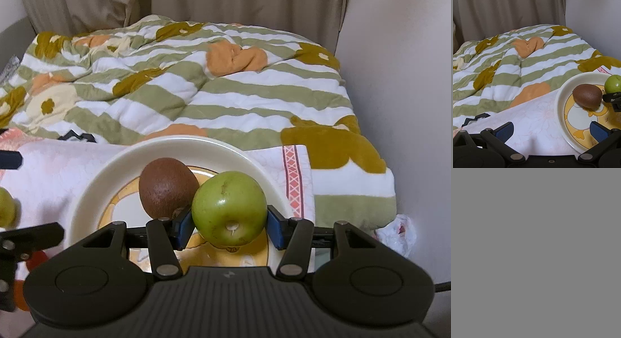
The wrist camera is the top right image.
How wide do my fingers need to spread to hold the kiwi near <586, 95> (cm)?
Measured across, the kiwi near <586, 95> comes to 6.3 cm.
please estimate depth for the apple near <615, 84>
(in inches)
From the lens, the apple near <615, 84> is about 8.1 in away.
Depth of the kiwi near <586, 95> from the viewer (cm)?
The distance from the camera to the kiwi near <586, 95> is 22.3 cm.
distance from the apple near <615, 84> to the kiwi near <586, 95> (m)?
Straight-line distance, the apple near <615, 84> to the kiwi near <586, 95>: 0.063 m.
